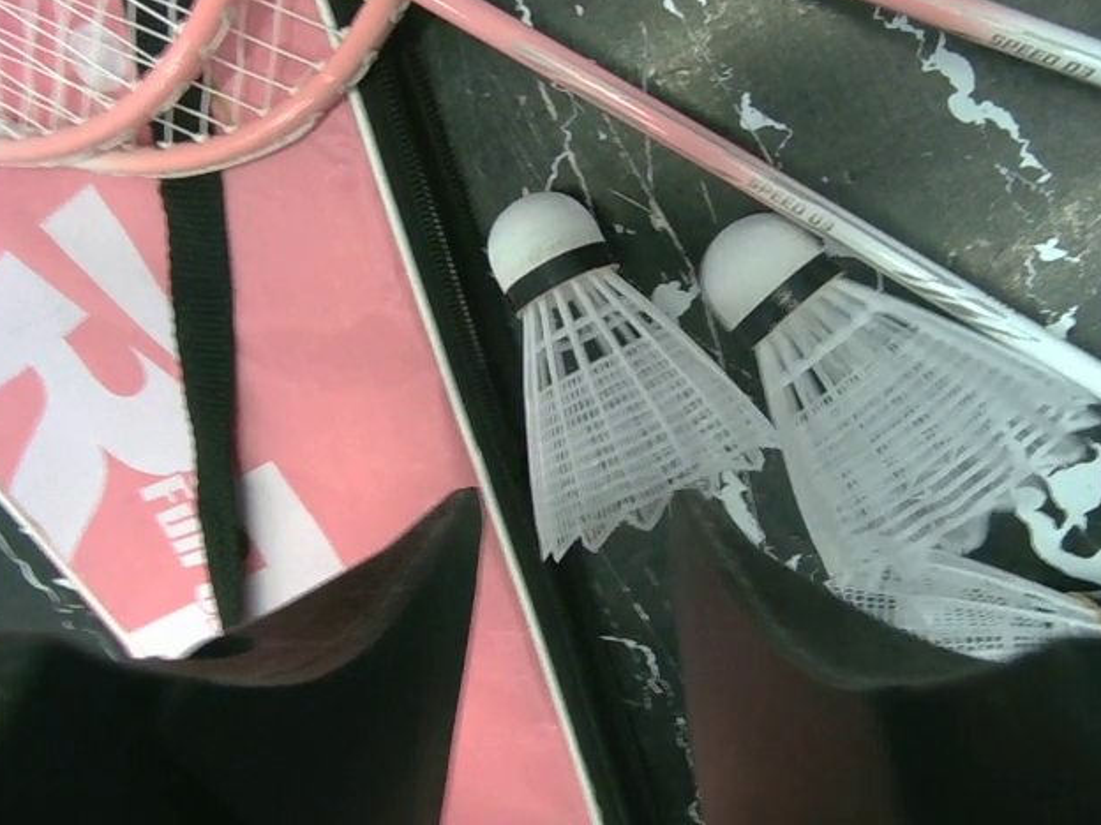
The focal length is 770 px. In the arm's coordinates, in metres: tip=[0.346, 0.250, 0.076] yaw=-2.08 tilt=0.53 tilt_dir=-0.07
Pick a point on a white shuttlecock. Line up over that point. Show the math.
White shuttlecock: pixel (611, 393)
Spot straight below the gripper: (628, 407)
Offset right in the picture ≈ -0.004 m
Offset up in the picture ≈ 0.003 m
Picture right, in the arm's axes = (cos(yaw), sin(yaw)) = (cos(-2.08), sin(-2.08)) = (-0.487, -0.873)
Picture up, in the arm's axes = (-sin(yaw), cos(yaw)) = (0.873, -0.487)
Move = offset right * picture right + offset up * picture up = -0.004 * (-0.487, -0.873) + 0.003 * (0.873, -0.487) = (0.005, 0.002) m
Target = tip + move = (0.346, 0.250) + (0.005, 0.002) = (0.351, 0.252) m
Length of the move = sqrt(0.005^2 + 0.002^2) = 0.005 m
Lined up to begin with (within 0.02 m)? 0.005 < 0.02, so yes
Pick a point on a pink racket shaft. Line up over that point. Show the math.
Pink racket shaft: pixel (891, 260)
Spot straight below the gripper: (628, 407)
Offset right in the picture ≈ 0.057 m
Offset up in the picture ≈ 0.044 m
Picture right, in the arm's axes = (cos(yaw), sin(yaw)) = (cos(-2.08), sin(-2.08)) = (-0.487, -0.873)
Picture up, in the arm's axes = (-sin(yaw), cos(yaw)) = (0.873, -0.487)
Move = offset right * picture right + offset up * picture up = 0.057 * (-0.487, -0.873) + 0.044 * (0.873, -0.487) = (0.011, -0.071) m
Target = tip + move = (0.346, 0.250) + (0.011, -0.071) = (0.357, 0.179) m
Length of the move = sqrt(0.011^2 + (-0.071)^2) = 0.072 m
Lined up to begin with (within 0.02 m)? 0.072 >= 0.02, so no
